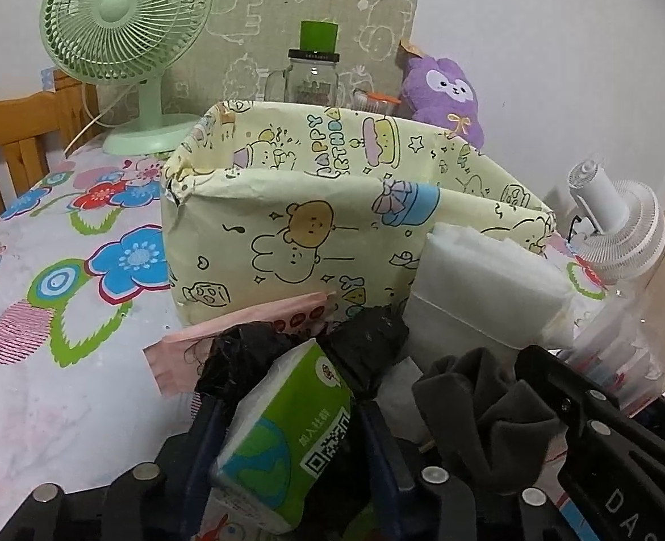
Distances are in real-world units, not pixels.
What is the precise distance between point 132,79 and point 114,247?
258 millimetres

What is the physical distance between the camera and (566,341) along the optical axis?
4.72 inches

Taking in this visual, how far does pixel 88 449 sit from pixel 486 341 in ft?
0.612

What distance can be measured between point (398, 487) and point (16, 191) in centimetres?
84.6

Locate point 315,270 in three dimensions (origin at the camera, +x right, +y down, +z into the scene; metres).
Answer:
(-0.008, 0.000, 0.159)

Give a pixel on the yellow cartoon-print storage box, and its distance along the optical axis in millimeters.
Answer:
[324,215], 139 millimeters

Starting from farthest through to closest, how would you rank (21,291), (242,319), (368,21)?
(368,21), (21,291), (242,319)

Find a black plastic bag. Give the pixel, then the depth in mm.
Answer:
(364,334), 150 mm

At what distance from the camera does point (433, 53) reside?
55.1 centimetres

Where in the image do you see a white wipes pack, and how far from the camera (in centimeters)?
(483, 283), 12.7 centimeters

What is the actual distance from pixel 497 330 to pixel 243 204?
4.39 inches

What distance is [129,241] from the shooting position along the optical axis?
24.6 cm

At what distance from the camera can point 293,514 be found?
7.7cm

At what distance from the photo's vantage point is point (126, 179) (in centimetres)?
34.1

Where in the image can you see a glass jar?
(313, 73)

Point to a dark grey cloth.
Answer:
(483, 408)

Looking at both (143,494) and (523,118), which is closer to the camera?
(143,494)

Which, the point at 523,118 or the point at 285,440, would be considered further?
the point at 523,118

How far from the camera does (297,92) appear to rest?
1.456 ft

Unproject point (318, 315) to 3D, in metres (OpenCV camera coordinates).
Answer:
(-0.007, 0.022, 0.169)

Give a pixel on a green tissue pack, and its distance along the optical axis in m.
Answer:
(284, 450), 0.085 m

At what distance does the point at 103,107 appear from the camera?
19.62 inches

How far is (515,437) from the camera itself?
80mm
